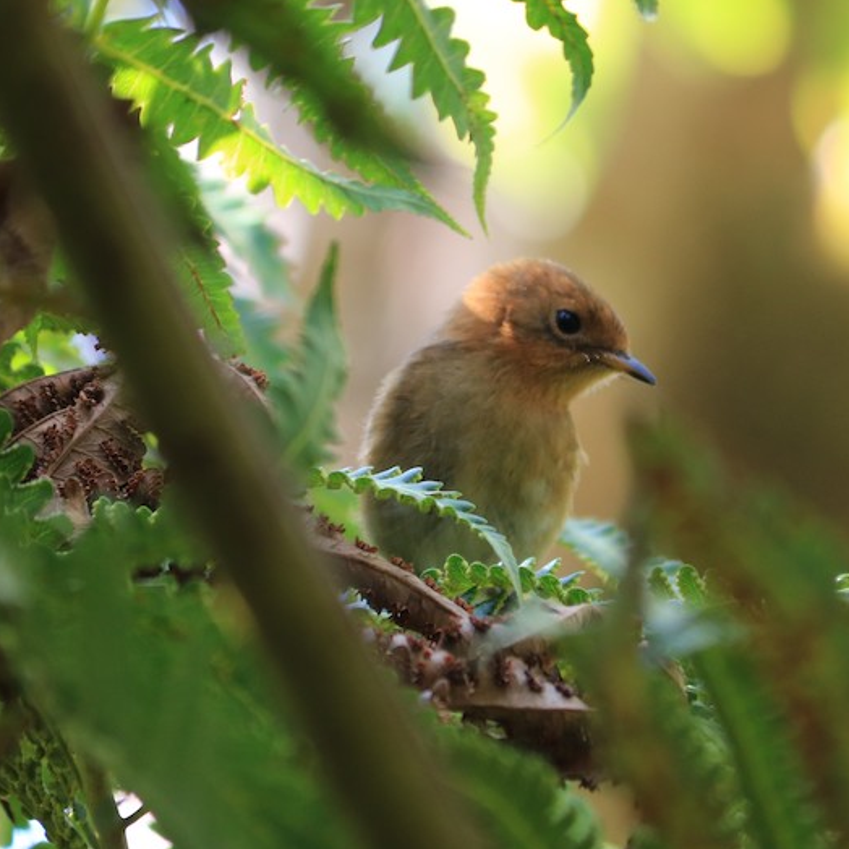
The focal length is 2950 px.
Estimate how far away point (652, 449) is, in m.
0.41
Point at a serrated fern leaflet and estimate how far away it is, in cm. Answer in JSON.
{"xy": [229, 122], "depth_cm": 66.0}
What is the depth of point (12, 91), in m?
0.36
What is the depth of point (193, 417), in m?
0.36
